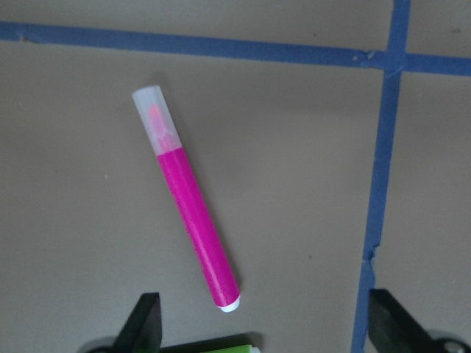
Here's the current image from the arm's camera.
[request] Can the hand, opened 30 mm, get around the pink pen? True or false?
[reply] true
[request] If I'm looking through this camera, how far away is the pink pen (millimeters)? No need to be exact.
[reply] 185 mm
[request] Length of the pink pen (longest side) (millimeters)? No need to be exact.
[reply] 133 mm
